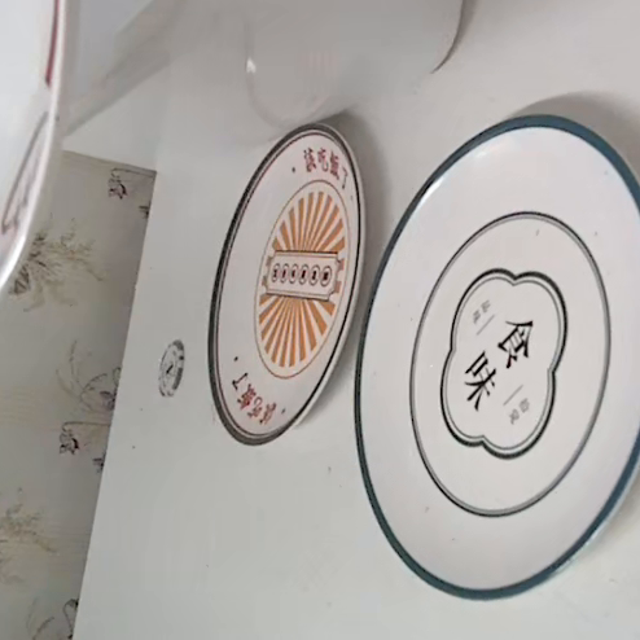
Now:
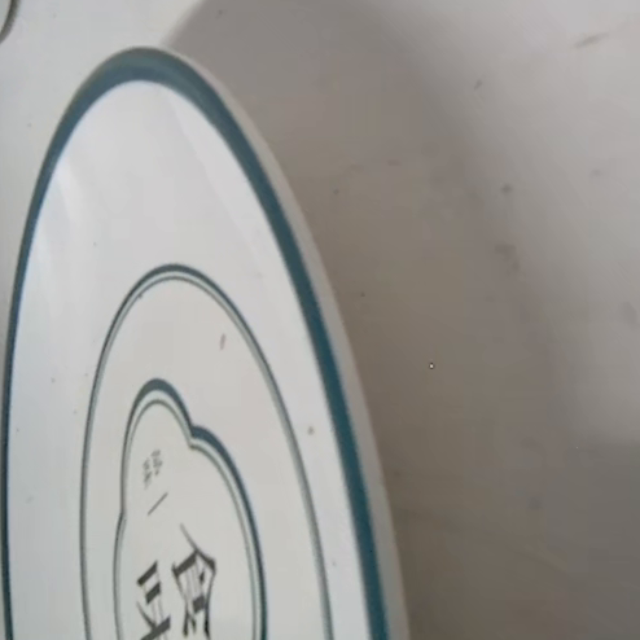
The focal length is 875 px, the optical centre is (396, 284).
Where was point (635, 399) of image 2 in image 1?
out of view
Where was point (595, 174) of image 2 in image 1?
out of view
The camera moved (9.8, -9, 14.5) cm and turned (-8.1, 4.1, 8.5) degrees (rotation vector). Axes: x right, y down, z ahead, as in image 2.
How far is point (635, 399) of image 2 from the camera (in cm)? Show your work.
Match in image 1: out of view, so can't triangulate
Estimated depth ≈ 9.3 cm
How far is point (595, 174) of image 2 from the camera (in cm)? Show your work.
Match in image 1: out of view, so can't triangulate
Estimated depth ≈ 9.6 cm
